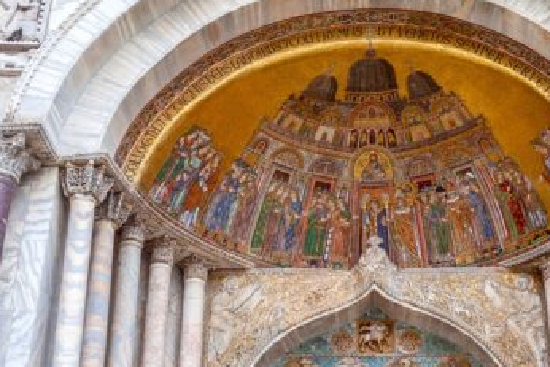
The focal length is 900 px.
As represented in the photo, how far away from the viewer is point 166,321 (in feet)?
37.5

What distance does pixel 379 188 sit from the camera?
1299 cm

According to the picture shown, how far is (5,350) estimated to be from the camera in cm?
911

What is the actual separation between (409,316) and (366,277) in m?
0.82

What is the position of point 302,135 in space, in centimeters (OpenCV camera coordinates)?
(40, -67, 1279)

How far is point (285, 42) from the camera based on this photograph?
12032 millimetres

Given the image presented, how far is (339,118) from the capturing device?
12846mm

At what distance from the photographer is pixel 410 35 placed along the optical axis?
1207cm

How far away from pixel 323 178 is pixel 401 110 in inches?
58.1

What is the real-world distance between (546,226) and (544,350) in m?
1.67

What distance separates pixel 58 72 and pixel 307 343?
4.96 meters

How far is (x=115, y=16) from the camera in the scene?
36.0 feet

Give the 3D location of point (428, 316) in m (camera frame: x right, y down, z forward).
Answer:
(2.09, 1.82, 12.12)

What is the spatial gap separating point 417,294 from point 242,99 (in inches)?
141

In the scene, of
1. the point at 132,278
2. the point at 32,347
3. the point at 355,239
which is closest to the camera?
the point at 32,347

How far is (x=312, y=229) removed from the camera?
12.9 meters

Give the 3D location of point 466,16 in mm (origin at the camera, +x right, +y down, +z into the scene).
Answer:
(2465, -2149, 11559)

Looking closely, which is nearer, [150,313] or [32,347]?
[32,347]

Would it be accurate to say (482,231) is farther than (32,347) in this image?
Yes

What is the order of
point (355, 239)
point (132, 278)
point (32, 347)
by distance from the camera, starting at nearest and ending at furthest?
point (32, 347) → point (132, 278) → point (355, 239)

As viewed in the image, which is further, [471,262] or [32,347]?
[471,262]

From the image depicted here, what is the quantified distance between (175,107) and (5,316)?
11.9ft

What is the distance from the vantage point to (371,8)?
11900mm
